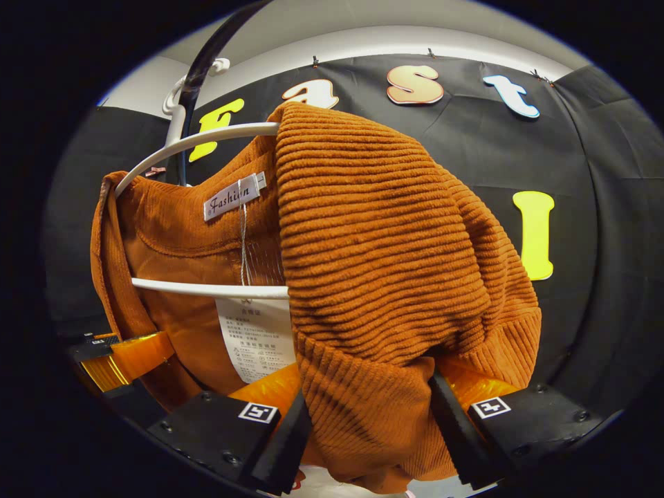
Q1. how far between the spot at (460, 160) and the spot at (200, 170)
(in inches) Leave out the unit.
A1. 35.4

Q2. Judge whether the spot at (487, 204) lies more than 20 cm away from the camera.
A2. Yes

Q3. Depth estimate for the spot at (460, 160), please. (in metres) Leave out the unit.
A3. 0.483

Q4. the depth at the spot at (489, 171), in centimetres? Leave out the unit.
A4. 45.6

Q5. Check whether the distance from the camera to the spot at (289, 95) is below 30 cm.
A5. No

